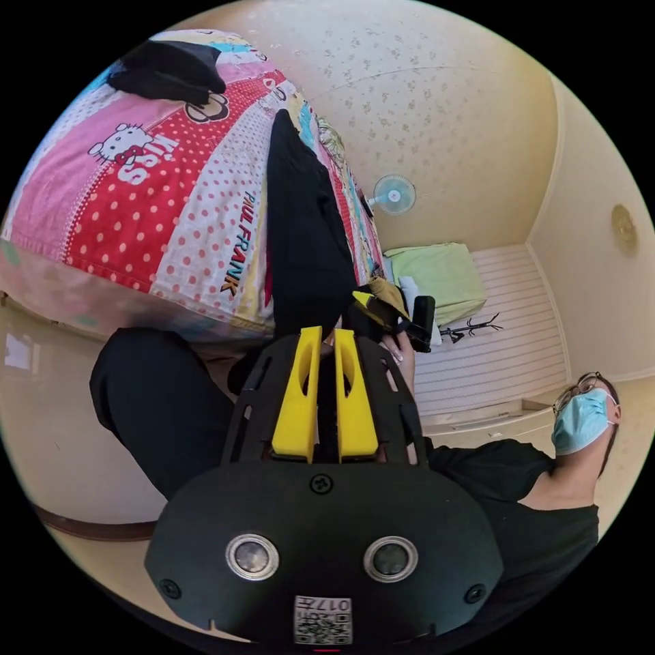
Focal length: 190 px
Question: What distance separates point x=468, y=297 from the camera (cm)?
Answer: About 214.9 cm.

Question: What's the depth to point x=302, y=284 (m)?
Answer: About 0.396 m.

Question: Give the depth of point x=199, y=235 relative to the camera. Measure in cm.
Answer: About 20.2 cm.

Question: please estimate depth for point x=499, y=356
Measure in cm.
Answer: About 208.1 cm.

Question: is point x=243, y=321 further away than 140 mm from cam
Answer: Yep.

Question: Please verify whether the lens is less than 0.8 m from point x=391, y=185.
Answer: Nope.

